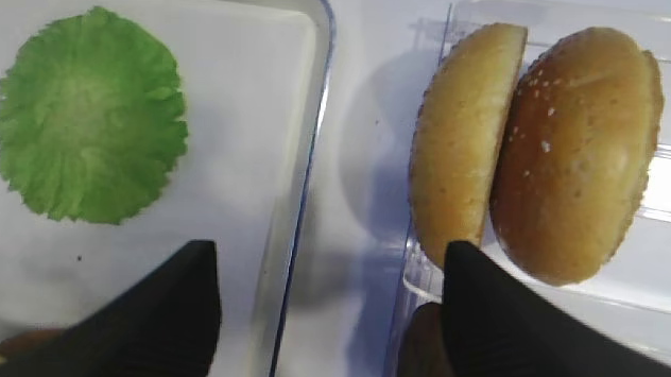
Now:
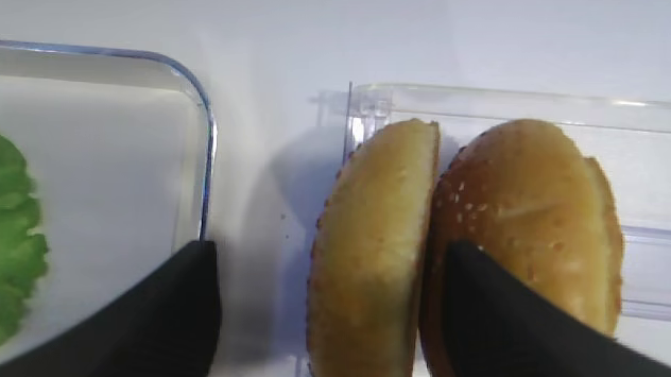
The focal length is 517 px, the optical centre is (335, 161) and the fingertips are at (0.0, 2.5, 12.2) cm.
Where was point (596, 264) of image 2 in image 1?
[641, 117]
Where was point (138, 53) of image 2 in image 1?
out of view
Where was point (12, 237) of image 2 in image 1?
[161, 121]
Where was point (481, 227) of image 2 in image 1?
[554, 95]
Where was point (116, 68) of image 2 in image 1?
out of view
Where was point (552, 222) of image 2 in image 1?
[611, 85]
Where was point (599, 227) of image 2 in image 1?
[646, 92]
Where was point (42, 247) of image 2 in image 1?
[184, 132]
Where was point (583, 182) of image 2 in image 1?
[638, 61]
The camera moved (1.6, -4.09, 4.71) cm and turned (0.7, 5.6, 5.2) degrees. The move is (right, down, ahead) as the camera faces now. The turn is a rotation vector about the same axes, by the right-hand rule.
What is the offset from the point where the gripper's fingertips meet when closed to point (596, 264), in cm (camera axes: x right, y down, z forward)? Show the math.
Same point in image 1: (641, 117)
Lens distortion: small
With the camera's turn undone = (641, 117) rotated by (-0.7, -5.6, -5.2) degrees = (571, 101)
Parallax in y = 101 − 264 = -163 px
Pixels from centre = 101 − 161 = -60 px
Depth = (focal length × move down − pixels from centre × move ahead) / parallax = (517 × (-4.09) − (-60) × 4.71) / (-163) = (-2114.53 − (-282.6)) / (-163) = -1831.93 / (-163) = 11.2 cm
Right of the camera = (x − centre x) × depth / focal length = (596 − 335) × 11.2 / 517 = 5.7 cm
Down from the camera = (y − centre y) × depth / focal length = (264 − 161) × 11.2 / 517 = 2.2 cm
Offset = (right, down, depth) − fingertips = (5.7, 2.2, 11.2) − (0.0, 2.5, 12.2) = (5.7, -0.3, -1.0) cm
Between the fingers? no
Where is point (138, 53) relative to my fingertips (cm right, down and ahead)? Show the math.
Same point in image 1: out of view, so can't triangulate
Estimated depth ≈ 19.6 cm
Right of the camera = (x − centre x) × depth / focal length = (138 − 335) × 19.6 / 517 = -7.5 cm
Down from the camera = (y − centre y) × depth / focal length = (53 − 161) × 19.6 / 517 = -4.1 cm
Offset = (right, down, depth) − fingertips = (-7.5, -4.1, 19.6) − (0.0, 2.5, 12.2) = (-7.5, -6.6, 7.4) cm
Between the fingers? no
